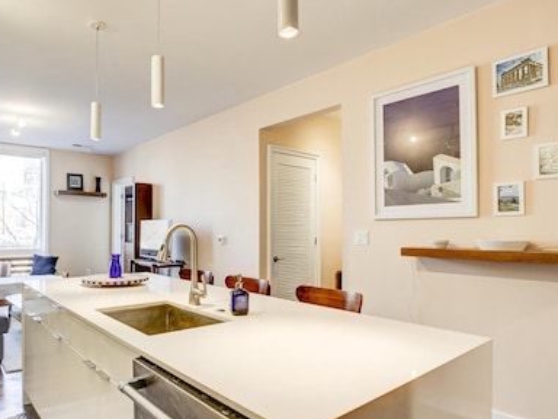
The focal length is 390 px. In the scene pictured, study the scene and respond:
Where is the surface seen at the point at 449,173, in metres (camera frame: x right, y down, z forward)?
(1.15, -0.23, 2.83)

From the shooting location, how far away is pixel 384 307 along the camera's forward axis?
3102 mm

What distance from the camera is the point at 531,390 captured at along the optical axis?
244 cm

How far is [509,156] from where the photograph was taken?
2612 millimetres

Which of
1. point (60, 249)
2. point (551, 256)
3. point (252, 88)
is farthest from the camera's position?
point (60, 249)

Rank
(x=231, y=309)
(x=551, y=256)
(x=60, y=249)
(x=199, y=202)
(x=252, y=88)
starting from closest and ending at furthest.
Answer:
(x=231, y=309), (x=551, y=256), (x=252, y=88), (x=199, y=202), (x=60, y=249)

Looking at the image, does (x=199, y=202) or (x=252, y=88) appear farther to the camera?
(x=199, y=202)

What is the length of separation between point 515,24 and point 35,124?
17.5ft

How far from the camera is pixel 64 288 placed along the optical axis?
2209mm

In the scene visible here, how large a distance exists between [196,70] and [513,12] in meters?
2.32

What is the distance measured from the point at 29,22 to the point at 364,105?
2.55 metres

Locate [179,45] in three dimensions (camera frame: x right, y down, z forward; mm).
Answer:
(-793, -1261, 3033)

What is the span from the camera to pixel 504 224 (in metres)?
2.60

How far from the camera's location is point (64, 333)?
173cm

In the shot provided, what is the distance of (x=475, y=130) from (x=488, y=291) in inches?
41.4

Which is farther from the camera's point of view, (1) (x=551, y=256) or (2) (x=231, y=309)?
(1) (x=551, y=256)

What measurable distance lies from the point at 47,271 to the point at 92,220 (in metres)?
1.50

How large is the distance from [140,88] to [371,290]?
9.62 ft

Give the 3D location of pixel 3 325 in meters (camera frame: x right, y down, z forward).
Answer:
(-2.50, 1.05, 3.16)

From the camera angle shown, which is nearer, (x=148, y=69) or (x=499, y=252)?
(x=499, y=252)

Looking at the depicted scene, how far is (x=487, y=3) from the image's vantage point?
271 centimetres

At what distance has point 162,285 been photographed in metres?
2.45

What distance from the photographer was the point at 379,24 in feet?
9.44
